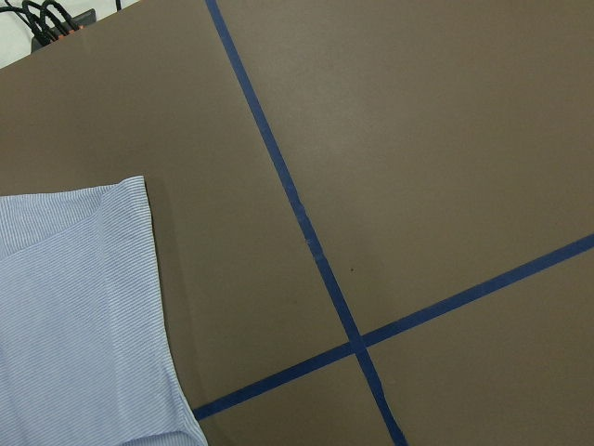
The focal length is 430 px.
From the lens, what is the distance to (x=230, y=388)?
35.6 centimetres

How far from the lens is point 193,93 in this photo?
0.42 meters

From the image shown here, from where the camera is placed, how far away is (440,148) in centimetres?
37.7

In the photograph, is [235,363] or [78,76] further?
[78,76]

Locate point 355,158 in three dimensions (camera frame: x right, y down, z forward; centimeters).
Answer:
(5.1, -5.7, 38.5)

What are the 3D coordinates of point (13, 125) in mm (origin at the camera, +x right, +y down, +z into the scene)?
(-291, -98, 437)

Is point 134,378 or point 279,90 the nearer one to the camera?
point 134,378

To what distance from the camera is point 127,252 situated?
0.38m

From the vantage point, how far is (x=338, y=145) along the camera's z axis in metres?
0.39

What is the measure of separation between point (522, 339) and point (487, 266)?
0.202 feet

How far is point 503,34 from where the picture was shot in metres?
0.39

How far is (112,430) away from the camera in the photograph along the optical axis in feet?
1.15

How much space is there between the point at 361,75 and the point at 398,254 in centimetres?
17.0

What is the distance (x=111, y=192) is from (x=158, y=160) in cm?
5.2

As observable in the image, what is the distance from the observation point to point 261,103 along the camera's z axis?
408 millimetres

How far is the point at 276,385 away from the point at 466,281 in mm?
177

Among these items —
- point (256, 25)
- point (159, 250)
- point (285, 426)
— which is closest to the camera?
point (285, 426)

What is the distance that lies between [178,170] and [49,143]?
14.1 cm

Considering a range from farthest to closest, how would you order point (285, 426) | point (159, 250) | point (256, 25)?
point (256, 25) > point (159, 250) > point (285, 426)

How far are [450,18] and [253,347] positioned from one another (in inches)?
13.77

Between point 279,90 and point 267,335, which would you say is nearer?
point 267,335

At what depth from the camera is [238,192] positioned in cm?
39.2

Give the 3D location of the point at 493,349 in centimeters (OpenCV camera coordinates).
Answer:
(15.3, 10.1, 33.7)
